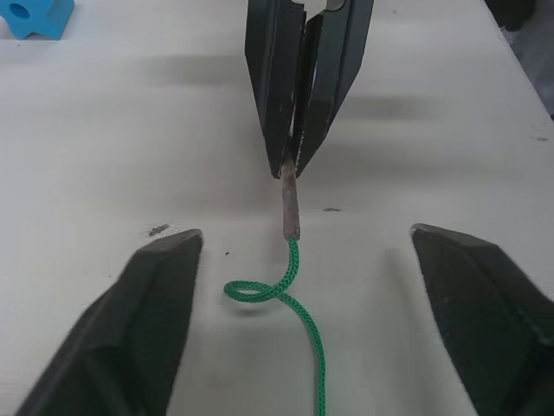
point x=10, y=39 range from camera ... 16.5 cm
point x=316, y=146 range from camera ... 10.3 cm
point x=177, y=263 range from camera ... 8.0 cm
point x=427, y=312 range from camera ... 9.9 cm
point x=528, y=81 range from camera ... 15.3 cm
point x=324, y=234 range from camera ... 11.1 cm
